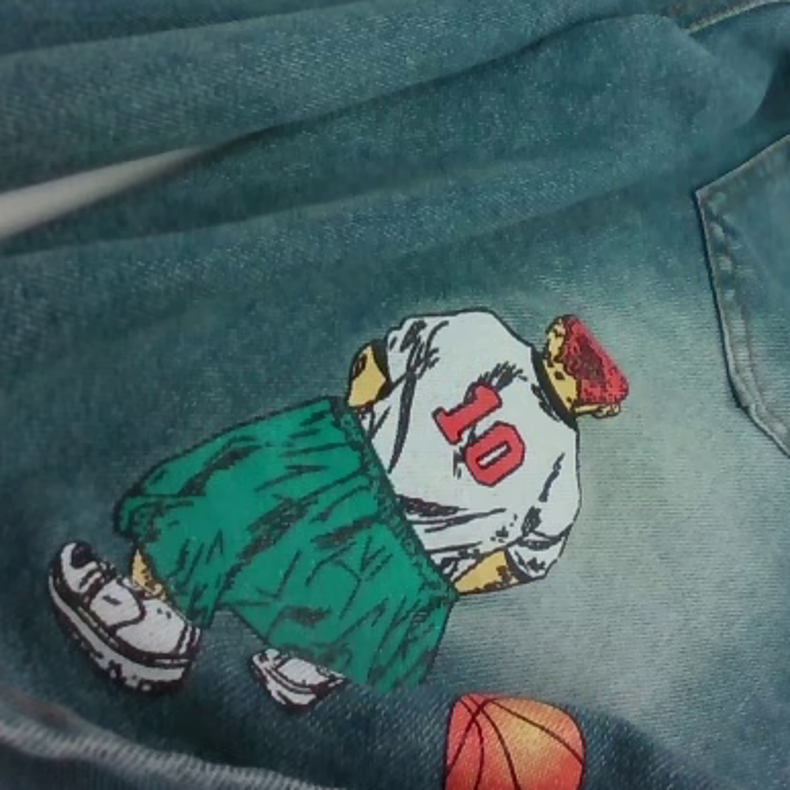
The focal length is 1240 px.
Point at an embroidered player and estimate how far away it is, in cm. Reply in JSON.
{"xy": [337, 519], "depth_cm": 22.6}
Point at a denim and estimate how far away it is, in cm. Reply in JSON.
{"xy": [650, 88], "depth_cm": 29.6}
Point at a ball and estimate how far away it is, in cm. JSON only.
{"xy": [513, 762], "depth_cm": 22.4}
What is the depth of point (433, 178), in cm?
25.1
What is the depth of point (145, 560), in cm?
19.8
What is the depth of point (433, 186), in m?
0.25
